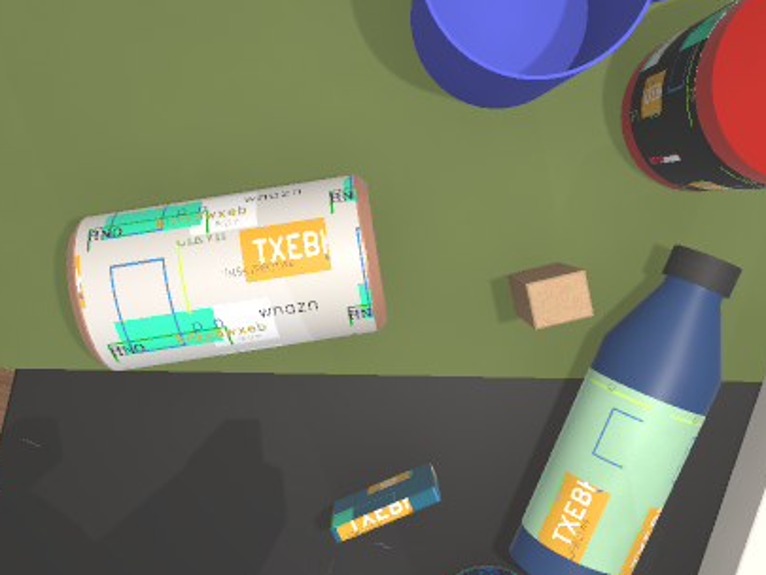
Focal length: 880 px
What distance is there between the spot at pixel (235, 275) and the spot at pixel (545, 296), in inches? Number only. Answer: 5
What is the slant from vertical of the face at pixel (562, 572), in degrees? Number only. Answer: 69
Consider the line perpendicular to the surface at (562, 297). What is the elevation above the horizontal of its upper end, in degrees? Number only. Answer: 90
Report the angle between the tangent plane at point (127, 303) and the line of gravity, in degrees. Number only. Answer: 84
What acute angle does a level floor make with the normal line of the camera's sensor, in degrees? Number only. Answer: 85
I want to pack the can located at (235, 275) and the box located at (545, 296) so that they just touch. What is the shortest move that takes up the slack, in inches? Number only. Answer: 2
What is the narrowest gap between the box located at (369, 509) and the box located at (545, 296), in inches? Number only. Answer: 3
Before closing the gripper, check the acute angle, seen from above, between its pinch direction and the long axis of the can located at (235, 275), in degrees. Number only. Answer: 9
